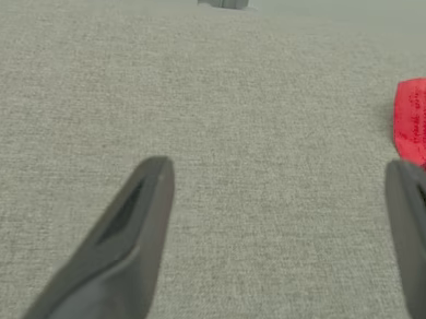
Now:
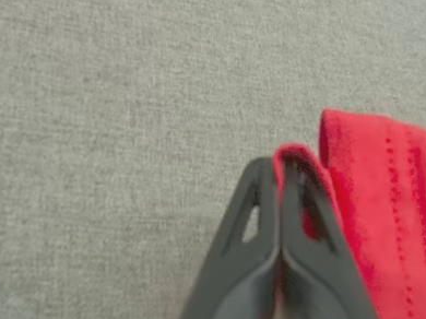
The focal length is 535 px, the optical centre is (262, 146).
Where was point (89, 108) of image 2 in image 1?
[105, 161]
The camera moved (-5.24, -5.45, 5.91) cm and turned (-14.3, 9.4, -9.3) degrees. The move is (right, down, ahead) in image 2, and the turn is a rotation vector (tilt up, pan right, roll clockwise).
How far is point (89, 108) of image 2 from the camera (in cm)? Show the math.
In image 1: (105, 161)
Lens distortion: small
Without the rotation = (105, 161) rotated by (14.3, -9.4, 9.3) degrees = (8, -14)
Parallax in y = -14 - 108 = -122 px
Pixels from centre = -14 - 146 = -160 px
Depth = (focal length * move down - pixels from centre * move ahead) / parallax = (535 * (-5.45) - (-160) * 5.91) / (-122) = (-2915.75 - (-945.6)) / (-122) = -1970.15 / (-122) = 16.1 cm
